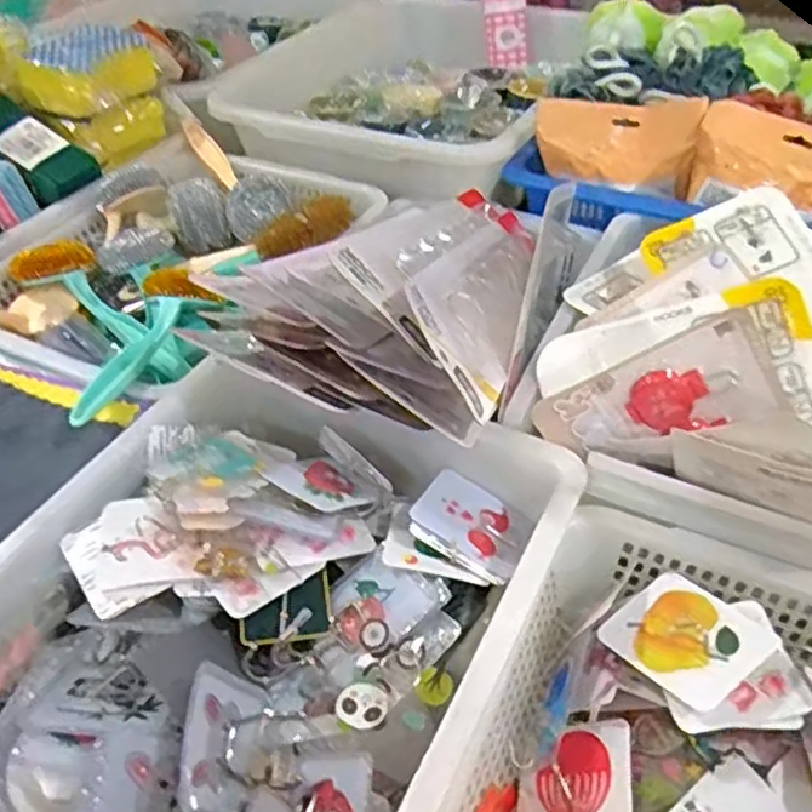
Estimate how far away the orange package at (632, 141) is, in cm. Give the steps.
Edge pixels: (535, 124), (695, 149)
Real size ≈ 17.0 cm
Apparent size = sqrt((695 - 535)^2 + (149 - 124)^2) = 162 px
Focal length ≈ 780 px
Distance from the camera = focal length * real size / apparent size = 780 * 17.0 / 162 = 81.9 cm
